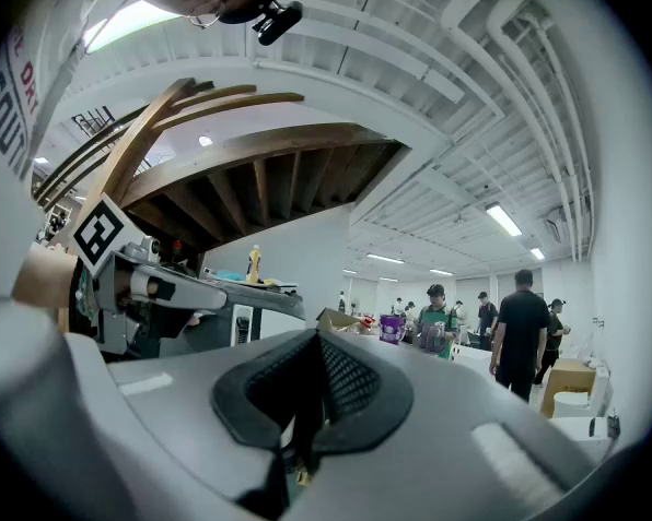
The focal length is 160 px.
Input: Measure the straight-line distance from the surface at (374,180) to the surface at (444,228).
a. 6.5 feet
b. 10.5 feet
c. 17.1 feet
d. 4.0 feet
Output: a. 6.5 feet
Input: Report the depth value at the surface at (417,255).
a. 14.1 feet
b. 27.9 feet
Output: a. 14.1 feet
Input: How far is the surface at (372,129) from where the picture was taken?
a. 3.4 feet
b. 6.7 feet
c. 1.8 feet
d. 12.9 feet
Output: a. 3.4 feet
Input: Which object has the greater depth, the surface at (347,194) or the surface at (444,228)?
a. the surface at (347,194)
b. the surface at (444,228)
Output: b. the surface at (444,228)
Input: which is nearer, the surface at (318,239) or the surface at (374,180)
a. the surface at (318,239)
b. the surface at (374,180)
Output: b. the surface at (374,180)
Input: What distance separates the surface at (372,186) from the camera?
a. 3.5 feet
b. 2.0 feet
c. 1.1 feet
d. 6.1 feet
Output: d. 6.1 feet
